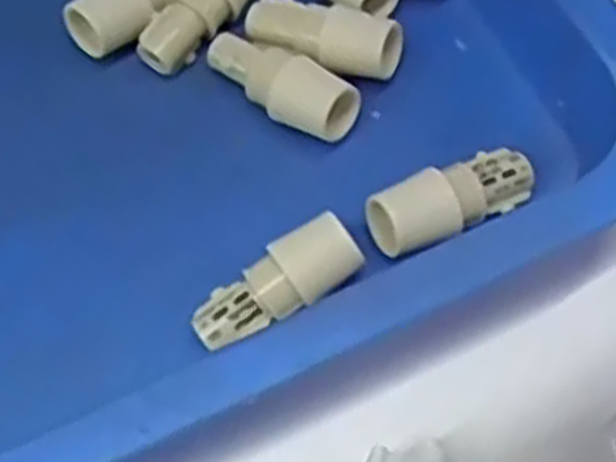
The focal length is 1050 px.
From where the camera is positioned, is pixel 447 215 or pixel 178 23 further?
pixel 178 23

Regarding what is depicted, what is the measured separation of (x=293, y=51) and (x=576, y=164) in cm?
10.3

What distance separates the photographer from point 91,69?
369 millimetres

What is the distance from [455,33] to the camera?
14.75 inches

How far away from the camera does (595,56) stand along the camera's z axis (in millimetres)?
325

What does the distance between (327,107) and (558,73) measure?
0.079 m

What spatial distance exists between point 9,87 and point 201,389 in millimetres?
146

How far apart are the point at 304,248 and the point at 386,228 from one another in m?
0.027

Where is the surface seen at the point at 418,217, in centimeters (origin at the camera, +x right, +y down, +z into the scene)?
(3.4, -0.4, 31.7)

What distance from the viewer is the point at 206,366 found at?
28.8 centimetres

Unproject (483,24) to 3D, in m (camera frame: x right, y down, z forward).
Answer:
(0.063, -0.075, 0.373)

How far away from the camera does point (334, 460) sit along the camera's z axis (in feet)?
1.065

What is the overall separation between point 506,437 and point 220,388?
0.310 feet

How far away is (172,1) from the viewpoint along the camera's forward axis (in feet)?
1.194

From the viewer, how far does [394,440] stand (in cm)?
32.4

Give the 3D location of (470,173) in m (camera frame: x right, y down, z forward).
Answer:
(0.051, -0.018, 0.324)

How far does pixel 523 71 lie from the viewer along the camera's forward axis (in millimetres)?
361

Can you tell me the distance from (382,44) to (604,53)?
7.3cm

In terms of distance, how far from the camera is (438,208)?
31.8 cm

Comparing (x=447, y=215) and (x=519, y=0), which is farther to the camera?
(x=519, y=0)
